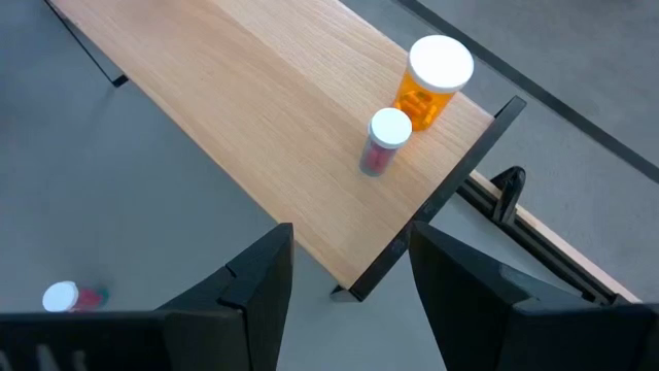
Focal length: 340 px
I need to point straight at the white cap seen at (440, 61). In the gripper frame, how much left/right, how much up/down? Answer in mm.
You'd move 66 millimetres to the right and 54 millimetres up.
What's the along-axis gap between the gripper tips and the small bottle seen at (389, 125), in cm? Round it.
Roughly 12 centimetres ahead of the tips.
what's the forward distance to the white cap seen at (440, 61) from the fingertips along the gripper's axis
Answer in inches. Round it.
6 inches ahead.
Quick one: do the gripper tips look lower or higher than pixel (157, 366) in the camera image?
The gripper tips are higher in the camera image.
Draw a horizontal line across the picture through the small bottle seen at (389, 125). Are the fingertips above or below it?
The fingertips appear below the small bottle seen at (389, 125) in the picture.
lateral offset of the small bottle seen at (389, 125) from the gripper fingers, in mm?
29 millimetres to the right or so.
